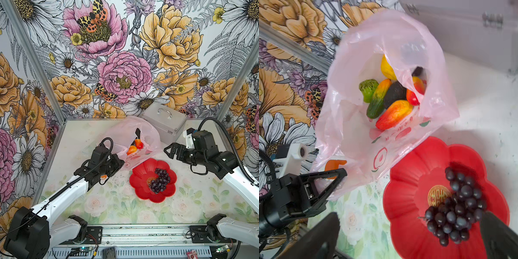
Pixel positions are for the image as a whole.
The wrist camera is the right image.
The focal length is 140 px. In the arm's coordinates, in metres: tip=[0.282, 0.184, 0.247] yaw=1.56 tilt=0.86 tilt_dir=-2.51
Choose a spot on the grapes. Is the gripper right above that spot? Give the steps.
Grapes: pixel (458, 208)
Going straight down, the gripper lands at: (472, 185)
Gap right in the picture ≈ -0.026 m
Gap up in the picture ≈ -0.037 m
Picture right, in the arm's axes = (cos(yaw), sin(yaw)) = (cos(1.56), sin(1.56)) = (0.011, 1.000)
Picture up, in the arm's axes = (-sin(yaw), cos(yaw)) = (-1.000, 0.011)
Move = gap right · picture right + gap up · picture up = -0.026 · (0.011, 1.000) + (-0.037) · (-1.000, 0.011) = (0.037, -0.026) m
Target = tip + move = (0.282, 0.184) + (0.037, -0.026) = (0.319, 0.158) m
Length of the move = √(0.037² + (-0.026)²) = 0.045 m
Lined up (within 0.02 m)? 0.045 ≥ 0.02, so no
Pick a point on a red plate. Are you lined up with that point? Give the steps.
Red plate: pixel (408, 179)
Going straight down, the gripper lands at: (472, 185)
Gap right in the picture ≈ -0.156 m
Gap up in the picture ≈ 0.002 m
Picture right, in the arm's axes = (cos(yaw), sin(yaw)) = (cos(1.56), sin(1.56)) = (0.011, 1.000)
Picture up, in the arm's axes = (-sin(yaw), cos(yaw)) = (-1.000, 0.011)
Move = gap right · picture right + gap up · picture up = -0.156 · (0.011, 1.000) + 0.002 · (-1.000, 0.011) = (-0.004, -0.156) m
Target = tip + move = (0.282, 0.184) + (-0.004, -0.156) = (0.278, 0.028) m
Length of the move = √((-0.004)² + (-0.156)²) = 0.156 m
Lined up (within 0.02 m)? 0.156 ≥ 0.02, so no
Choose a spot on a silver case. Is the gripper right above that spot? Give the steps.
Silver case: pixel (464, 27)
Going straight down, the gripper lands at: (472, 185)
Gap right in the picture ≈ 0.018 m (measured in the arm's xy plane; from this camera angle, the point appears left of the landing spot)
Gap up in the picture ≈ 0.250 m
Picture right, in the arm's axes = (cos(yaw), sin(yaw)) = (cos(1.56), sin(1.56)) = (0.011, 1.000)
Picture up, in the arm's axes = (-sin(yaw), cos(yaw)) = (-1.000, 0.011)
Move = gap right · picture right + gap up · picture up = 0.018 · (0.011, 1.000) + 0.250 · (-1.000, 0.011) = (-0.250, 0.021) m
Target = tip + move = (0.282, 0.184) + (-0.250, 0.021) = (0.032, 0.205) m
Length of the move = √((-0.250)² + 0.021²) = 0.251 m
Lined up (within 0.02 m)? 0.251 ≥ 0.02, so no
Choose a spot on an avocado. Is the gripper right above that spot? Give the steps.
Avocado: pixel (395, 93)
Going straight down, the gripper lands at: (472, 185)
Gap right in the picture ≈ -0.186 m
Gap up in the picture ≈ 0.218 m
Picture right, in the arm's axes = (cos(yaw), sin(yaw)) = (cos(1.56), sin(1.56)) = (0.011, 1.000)
Picture up, in the arm's axes = (-sin(yaw), cos(yaw)) = (-1.000, 0.011)
Move = gap right · picture right + gap up · picture up = -0.186 · (0.011, 1.000) + 0.218 · (-1.000, 0.011) = (-0.220, -0.184) m
Target = tip + move = (0.282, 0.184) + (-0.220, -0.184) = (0.062, 0.000) m
Length of the move = √((-0.220)² + (-0.184)²) = 0.287 m
Lined up (within 0.02 m)? 0.287 ≥ 0.02, so no
